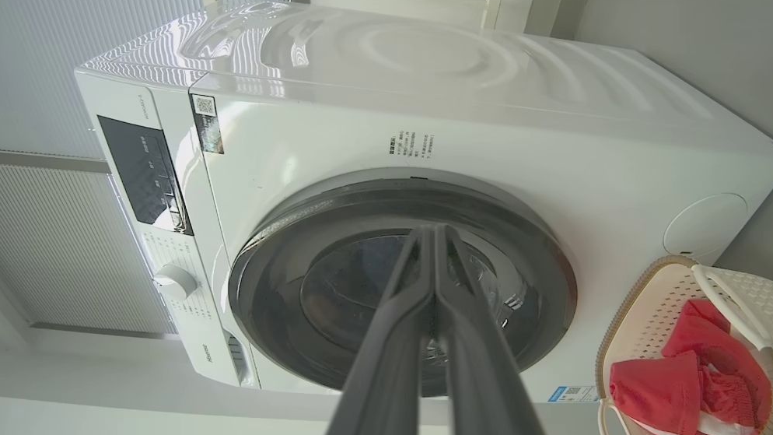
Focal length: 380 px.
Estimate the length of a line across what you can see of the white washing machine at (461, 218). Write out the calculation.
True size: about 74.6 cm
Endpoints: (114, 175), (720, 251)
Size in the image = sqrt((720 - 114)^2 + (251 - 175)^2) = 611 px
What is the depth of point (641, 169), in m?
0.416
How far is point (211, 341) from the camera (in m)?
0.619
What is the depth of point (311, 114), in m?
0.404
